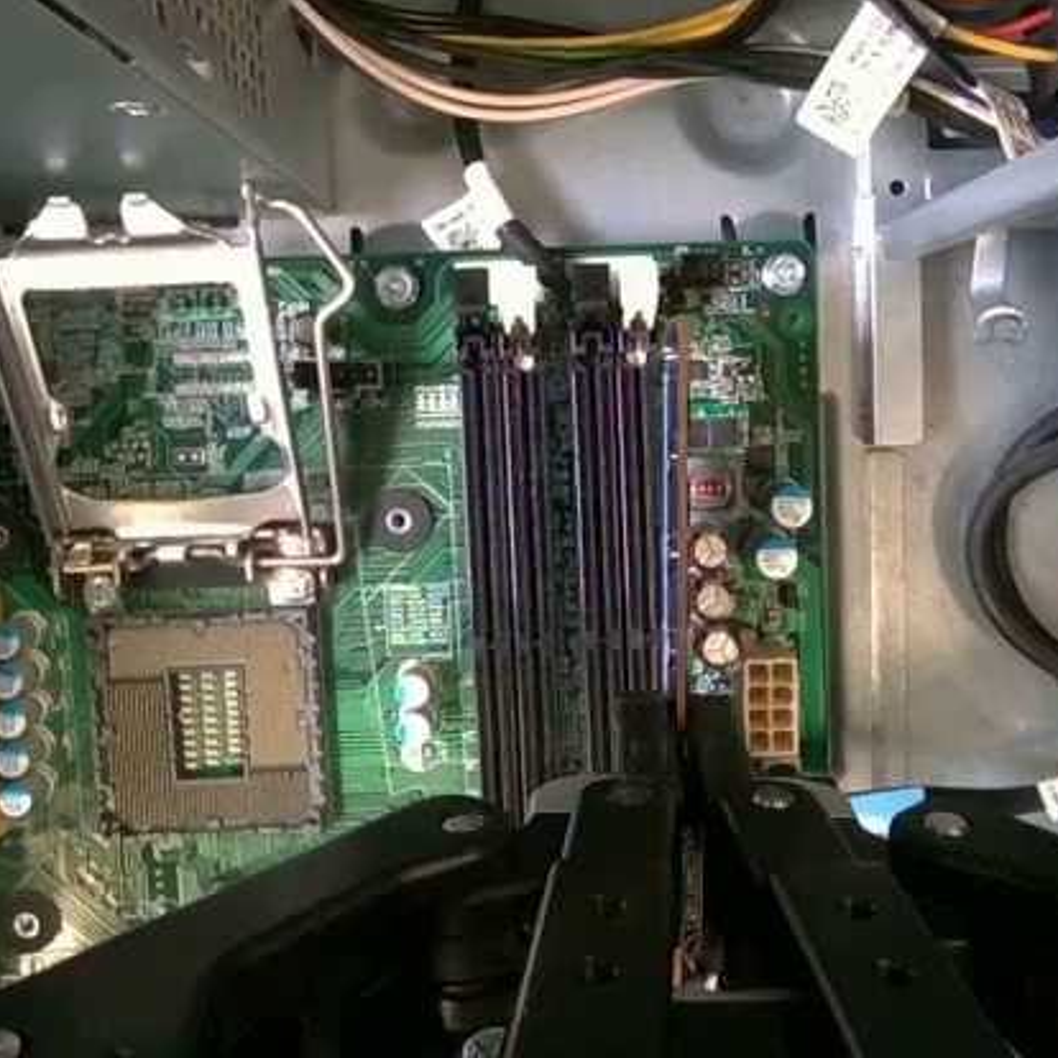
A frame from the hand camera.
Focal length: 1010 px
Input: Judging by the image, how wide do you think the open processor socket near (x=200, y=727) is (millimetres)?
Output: 40 mm
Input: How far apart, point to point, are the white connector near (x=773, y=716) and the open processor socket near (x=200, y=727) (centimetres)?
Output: 10.7 cm
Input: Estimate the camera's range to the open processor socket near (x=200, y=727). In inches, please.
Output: 7.5 in
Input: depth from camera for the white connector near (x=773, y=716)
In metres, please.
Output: 0.185 m
